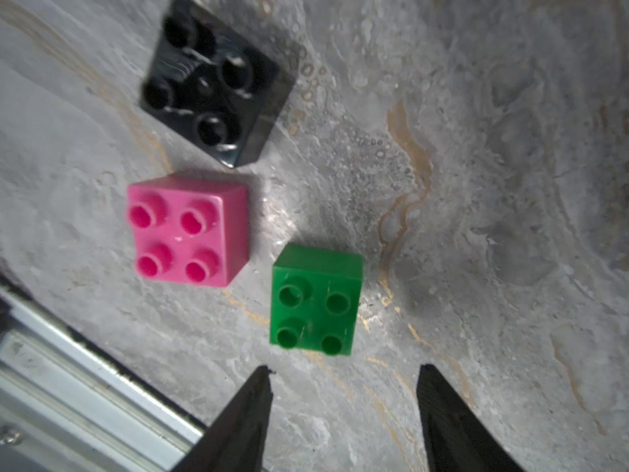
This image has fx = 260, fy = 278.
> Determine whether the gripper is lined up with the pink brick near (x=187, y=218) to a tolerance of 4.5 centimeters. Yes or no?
no
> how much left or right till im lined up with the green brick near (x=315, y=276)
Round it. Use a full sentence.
Lining my fingers up with the green brick near (x=315, y=276) takes a sideways move of 1 centimeter left.
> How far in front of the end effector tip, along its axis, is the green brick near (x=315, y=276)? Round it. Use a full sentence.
The approach depth from the fingertips to the green brick near (x=315, y=276) is about 1 centimeter.
